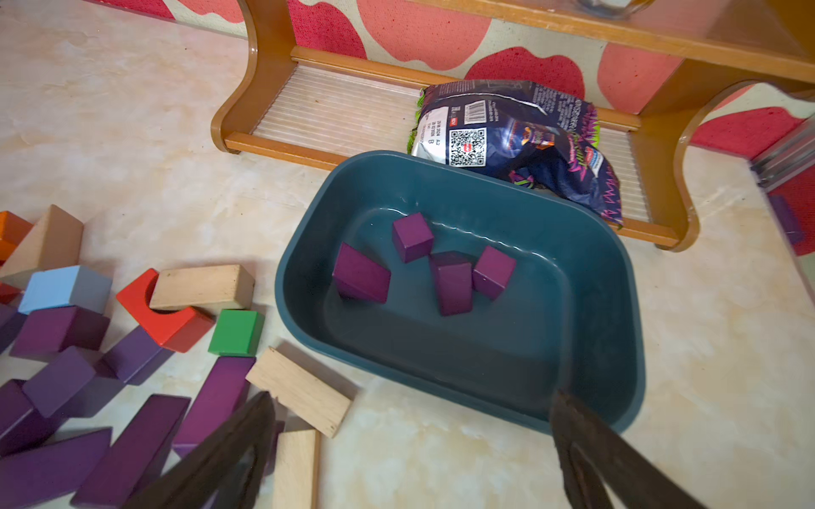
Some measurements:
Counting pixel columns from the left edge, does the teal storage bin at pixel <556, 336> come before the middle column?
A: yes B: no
B
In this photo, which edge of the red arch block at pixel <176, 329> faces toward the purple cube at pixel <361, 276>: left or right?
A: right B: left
A
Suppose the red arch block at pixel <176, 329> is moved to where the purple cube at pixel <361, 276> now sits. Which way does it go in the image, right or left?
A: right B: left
A
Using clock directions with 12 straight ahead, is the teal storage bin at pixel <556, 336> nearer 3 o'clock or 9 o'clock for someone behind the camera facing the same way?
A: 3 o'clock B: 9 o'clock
A
